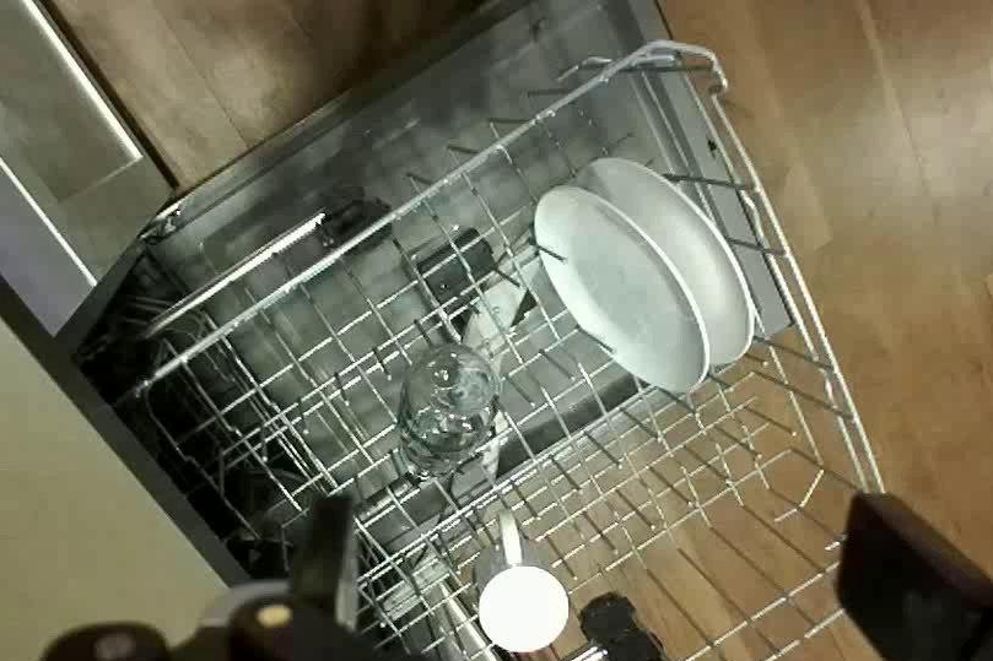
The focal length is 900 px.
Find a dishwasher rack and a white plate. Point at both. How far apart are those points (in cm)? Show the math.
Dishwasher rack: at (220, 402), depth ≈ 83.3 cm
White plate: at (624, 296), depth ≈ 75.4 cm
Difference in the image plane ≈ 36.7 cm
Depth difference = 83.3 - 75.4 = 7.9 cm
Distance = sqrt(difference in the image plane^2 + depth difference^2) = sqrt(36.7^2 + 7.9^2) = 37.5 cm
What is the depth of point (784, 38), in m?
1.392
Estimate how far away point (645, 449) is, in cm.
95.1
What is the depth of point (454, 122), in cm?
103.6
